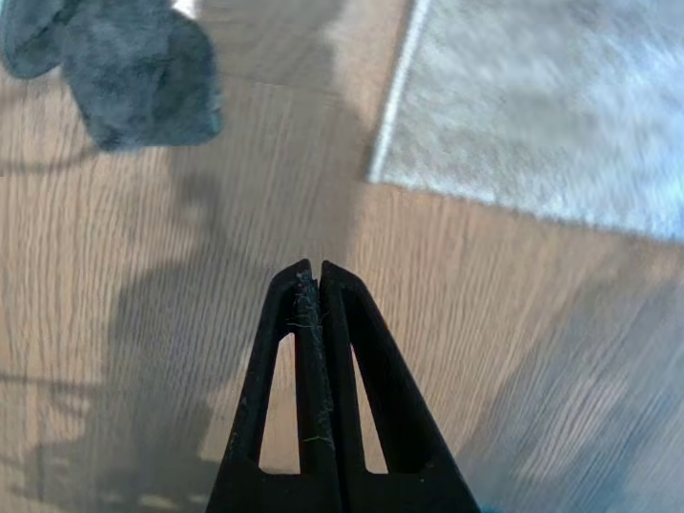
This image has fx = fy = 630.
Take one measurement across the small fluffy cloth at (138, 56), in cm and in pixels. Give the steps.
Physical size ≈ 12.0 cm
Edges: (1, 56), (213, 56)
Apparent size = 213 − 1 = 212 px
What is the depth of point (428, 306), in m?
0.503
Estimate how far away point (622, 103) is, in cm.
42.3
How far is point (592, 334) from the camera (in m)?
0.537
